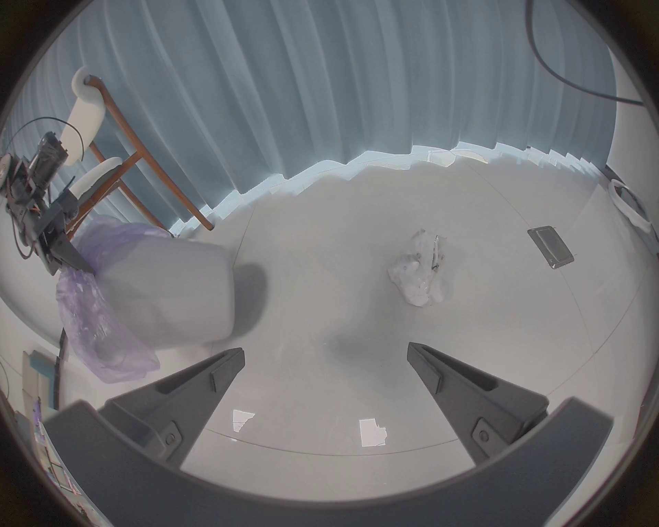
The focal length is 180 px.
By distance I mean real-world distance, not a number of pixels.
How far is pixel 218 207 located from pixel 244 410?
0.765m

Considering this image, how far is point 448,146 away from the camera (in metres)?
0.502

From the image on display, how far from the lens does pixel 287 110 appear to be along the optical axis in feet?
1.483

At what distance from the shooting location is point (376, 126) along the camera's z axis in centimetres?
51.1

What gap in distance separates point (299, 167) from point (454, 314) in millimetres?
654

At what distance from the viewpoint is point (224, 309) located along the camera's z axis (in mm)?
249

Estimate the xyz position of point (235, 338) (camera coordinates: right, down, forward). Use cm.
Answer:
(-19.2, 15.3, 32.6)

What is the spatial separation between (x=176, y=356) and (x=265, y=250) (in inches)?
14.45

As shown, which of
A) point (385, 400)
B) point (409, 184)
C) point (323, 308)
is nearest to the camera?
point (385, 400)

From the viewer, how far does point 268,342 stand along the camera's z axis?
0.305 m

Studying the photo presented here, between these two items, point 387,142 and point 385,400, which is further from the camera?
point 387,142

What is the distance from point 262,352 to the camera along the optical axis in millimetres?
297

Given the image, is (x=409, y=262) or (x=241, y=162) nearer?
(x=409, y=262)

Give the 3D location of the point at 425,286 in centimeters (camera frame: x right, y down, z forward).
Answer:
(14.6, 3.2, 24.7)

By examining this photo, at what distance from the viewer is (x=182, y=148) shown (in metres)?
0.466

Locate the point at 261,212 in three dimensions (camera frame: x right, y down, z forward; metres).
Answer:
(-0.235, -0.181, 0.581)

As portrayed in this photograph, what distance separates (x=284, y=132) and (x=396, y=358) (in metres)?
0.676

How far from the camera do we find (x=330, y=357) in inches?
10.49

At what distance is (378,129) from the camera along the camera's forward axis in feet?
1.697

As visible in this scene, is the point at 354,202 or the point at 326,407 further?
the point at 354,202

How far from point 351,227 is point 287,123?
0.422 metres

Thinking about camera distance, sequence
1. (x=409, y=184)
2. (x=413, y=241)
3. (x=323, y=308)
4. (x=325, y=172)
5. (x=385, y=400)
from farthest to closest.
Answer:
(x=325, y=172) → (x=409, y=184) → (x=323, y=308) → (x=413, y=241) → (x=385, y=400)

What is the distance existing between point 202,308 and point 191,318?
2.3 centimetres
